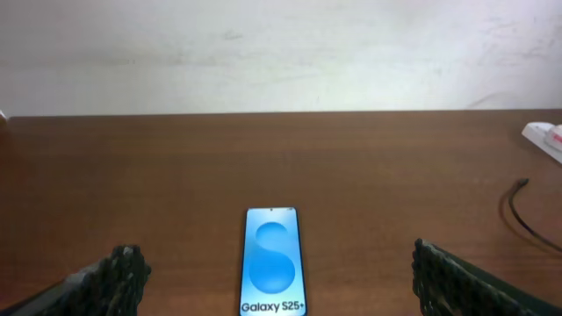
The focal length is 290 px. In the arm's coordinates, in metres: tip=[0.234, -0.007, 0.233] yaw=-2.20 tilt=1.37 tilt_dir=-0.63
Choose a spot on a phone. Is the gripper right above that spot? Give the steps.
Phone: at (272, 293)
Where the gripper would land: below the image
Error right in the image ≈ -0.003 m
Error up in the image ≈ 0.108 m
Image right, in the arm's axes = (cos(yaw), sin(yaw)) = (cos(-2.20), sin(-2.20)) = (-0.589, -0.808)
Image up, in the arm's axes = (-sin(yaw), cos(yaw)) = (0.808, -0.589)
Move = error right × image right + error up × image up = -0.003 × (-0.589, -0.808) + 0.108 × (0.808, -0.589) = (0.089, -0.061) m
Target = tip + move = (0.234, -0.007) + (0.089, -0.061) = (0.323, -0.068) m
Distance to move = √(0.089² + (-0.061)²) = 0.108 m
Lined up (within 0.02 m)? 0.108 ≥ 0.02, so no
